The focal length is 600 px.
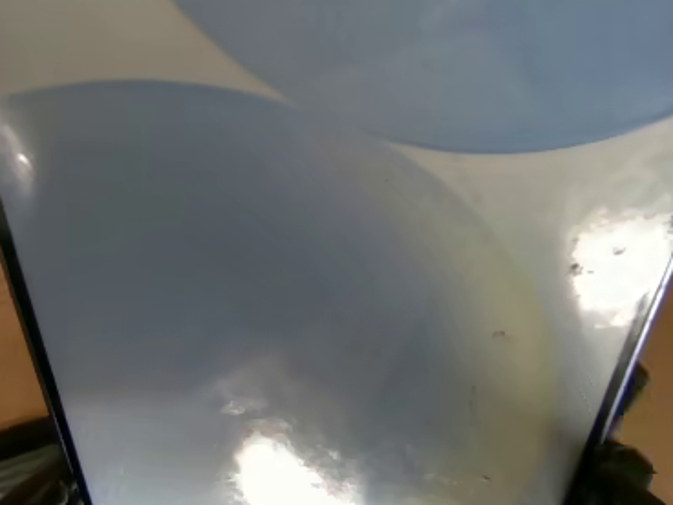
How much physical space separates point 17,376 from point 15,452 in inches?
2.98

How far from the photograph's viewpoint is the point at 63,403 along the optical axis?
0.252 ft

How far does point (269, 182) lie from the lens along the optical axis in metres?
0.064

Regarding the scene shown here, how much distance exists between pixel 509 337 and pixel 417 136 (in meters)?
0.029

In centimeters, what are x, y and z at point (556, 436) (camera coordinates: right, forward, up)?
(3.1, 8.4, -2.6)

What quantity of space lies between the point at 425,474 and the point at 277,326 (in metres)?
0.034

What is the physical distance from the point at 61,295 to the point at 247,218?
0.025 meters

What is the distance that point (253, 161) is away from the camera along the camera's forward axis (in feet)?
0.207

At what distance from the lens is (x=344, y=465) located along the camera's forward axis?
0.085 m

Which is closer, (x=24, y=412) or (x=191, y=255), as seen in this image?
(x=191, y=255)

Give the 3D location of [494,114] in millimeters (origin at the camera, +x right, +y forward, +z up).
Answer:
(16, 62, 14)

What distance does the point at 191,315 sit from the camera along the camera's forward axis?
72 millimetres

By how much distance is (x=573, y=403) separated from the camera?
8.1 centimetres

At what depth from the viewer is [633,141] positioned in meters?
0.064

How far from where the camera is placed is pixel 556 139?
0.064 metres

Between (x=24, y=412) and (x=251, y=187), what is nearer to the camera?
(x=251, y=187)

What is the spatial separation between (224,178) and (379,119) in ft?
0.058

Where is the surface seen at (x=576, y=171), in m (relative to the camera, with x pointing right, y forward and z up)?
(0.026, 0.065, 0.009)

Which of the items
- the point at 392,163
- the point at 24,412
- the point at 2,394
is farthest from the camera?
the point at 24,412

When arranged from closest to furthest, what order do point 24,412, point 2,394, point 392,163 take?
point 392,163
point 2,394
point 24,412

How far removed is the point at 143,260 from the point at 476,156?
39mm

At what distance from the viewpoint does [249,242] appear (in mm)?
68

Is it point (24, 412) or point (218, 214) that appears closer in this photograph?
point (218, 214)
